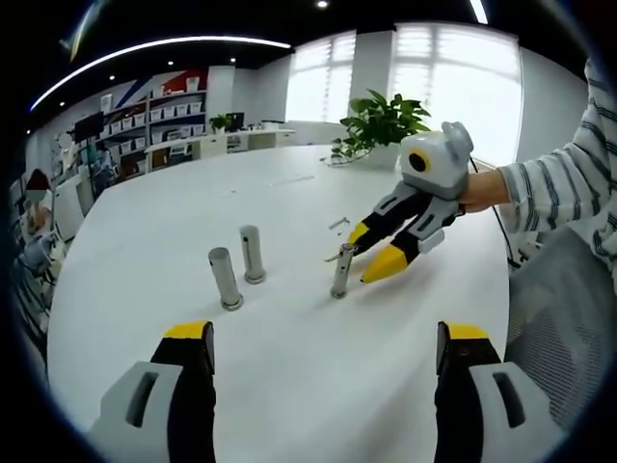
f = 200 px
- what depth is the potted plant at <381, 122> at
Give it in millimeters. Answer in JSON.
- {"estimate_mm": 723}
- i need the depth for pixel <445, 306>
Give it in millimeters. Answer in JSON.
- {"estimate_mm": 209}
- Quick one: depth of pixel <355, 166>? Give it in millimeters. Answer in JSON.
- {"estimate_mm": 813}
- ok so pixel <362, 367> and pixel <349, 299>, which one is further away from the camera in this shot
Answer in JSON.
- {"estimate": "pixel <349, 299>"}
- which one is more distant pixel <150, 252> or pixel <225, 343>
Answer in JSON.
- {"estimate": "pixel <150, 252>"}
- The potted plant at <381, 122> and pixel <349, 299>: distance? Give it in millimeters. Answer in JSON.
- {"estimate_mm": 769}
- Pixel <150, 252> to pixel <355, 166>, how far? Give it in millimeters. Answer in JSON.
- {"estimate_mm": 774}
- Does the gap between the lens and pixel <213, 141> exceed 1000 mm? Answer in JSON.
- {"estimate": true}
